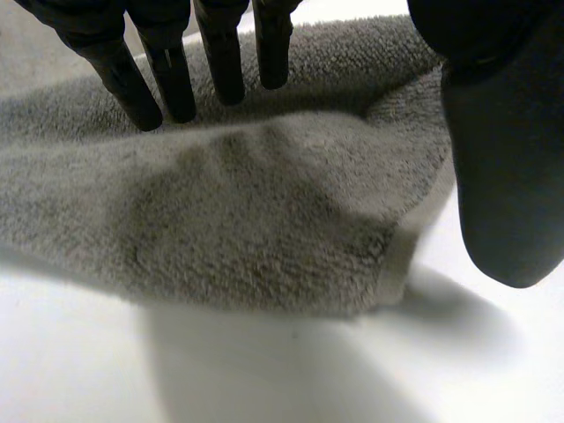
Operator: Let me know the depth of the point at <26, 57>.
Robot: Roughly 58.8cm.
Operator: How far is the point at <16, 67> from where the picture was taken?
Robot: Roughly 58.6cm.
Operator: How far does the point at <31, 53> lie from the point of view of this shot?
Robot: Roughly 58.9cm.
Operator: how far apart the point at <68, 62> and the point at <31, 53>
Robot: Roughly 5.4cm.
